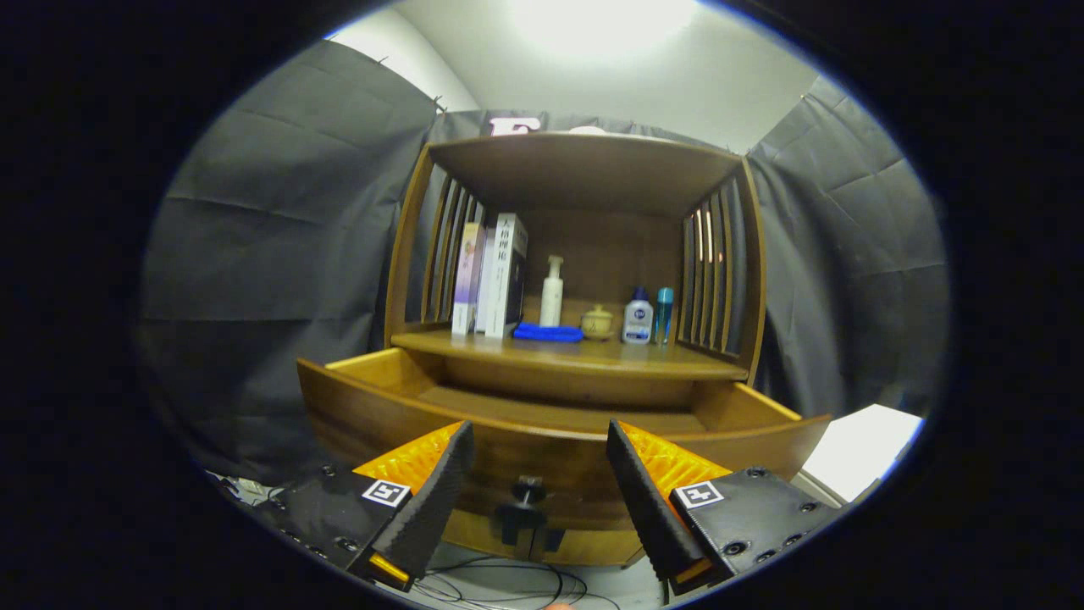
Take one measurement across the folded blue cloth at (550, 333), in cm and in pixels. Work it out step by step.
Physical size ~ 13.4 cm
Opposite edges: (513, 330), (583, 336)
Size in pixels = sqrt((583 - 513)**2 + (336 - 330)**2) = 70 px
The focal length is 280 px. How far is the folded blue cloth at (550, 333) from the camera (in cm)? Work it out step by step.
Depth = focal length * physical size / size in pixels = 280 * 13.4 / 70 = 53.6 cm
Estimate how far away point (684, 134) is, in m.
1.22
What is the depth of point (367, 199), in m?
0.79
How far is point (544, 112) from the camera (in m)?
1.08
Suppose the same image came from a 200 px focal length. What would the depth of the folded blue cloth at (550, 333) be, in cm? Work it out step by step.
Depth = focal length * physical size / size in pixels = 200 * 13.4 / 70 = 38.3 cm
